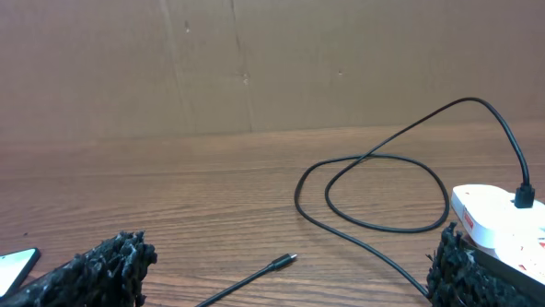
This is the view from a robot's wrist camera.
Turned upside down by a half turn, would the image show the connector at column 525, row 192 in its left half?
yes
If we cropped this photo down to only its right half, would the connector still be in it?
yes
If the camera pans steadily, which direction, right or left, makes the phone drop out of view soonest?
right
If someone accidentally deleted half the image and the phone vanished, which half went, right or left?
left
